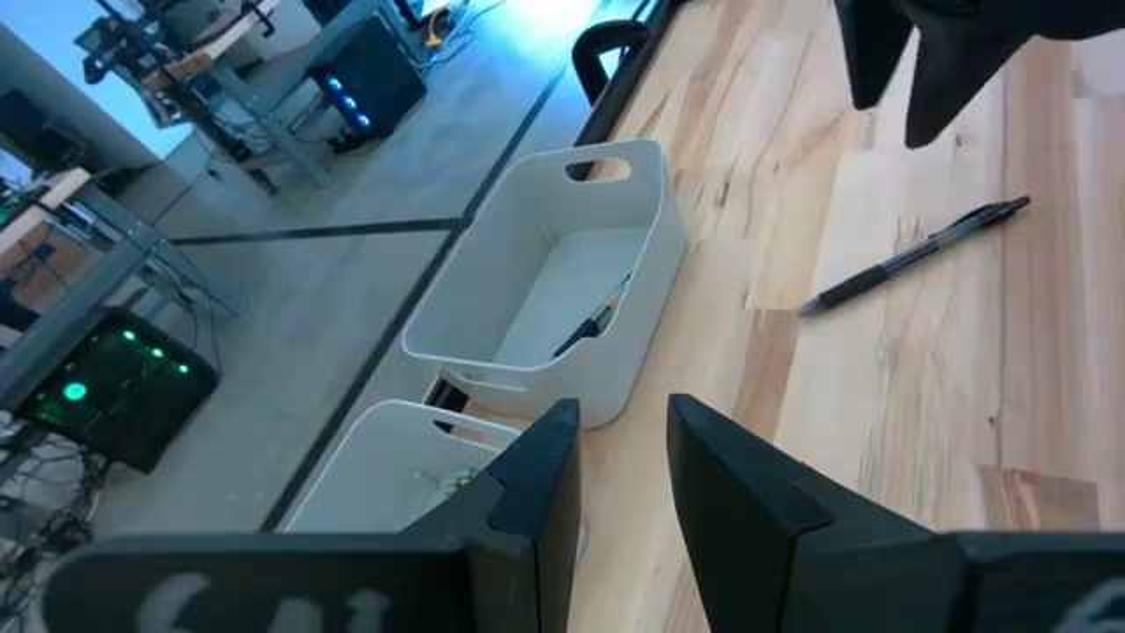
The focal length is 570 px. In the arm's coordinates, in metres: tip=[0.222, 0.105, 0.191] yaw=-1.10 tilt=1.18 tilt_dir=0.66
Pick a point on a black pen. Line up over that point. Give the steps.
Black pen: pixel (981, 218)
Where the gripper would land: below the image
Offset right in the image ≈ 0.170 m
Offset up in the image ≈ 0.215 m
Image right, in the arm's axes = (cos(yaw), sin(yaw)) = (cos(-1.10), sin(-1.10)) = (0.454, -0.891)
Image up, in the arm's axes = (-sin(yaw), cos(yaw)) = (0.891, 0.454)
Move = offset right * image right + offset up * image up = 0.170 * (0.454, -0.891) + 0.215 * (0.891, 0.454) = (0.269, -0.054) m
Target = tip + move = (0.222, 0.105) + (0.269, -0.054) = (0.491, 0.051) m
Length of the move = sqrt(0.269^2 + (-0.054)^2) = 0.274 m
Lined up to begin with (within 0.02 m)? 0.274 >= 0.02, so no
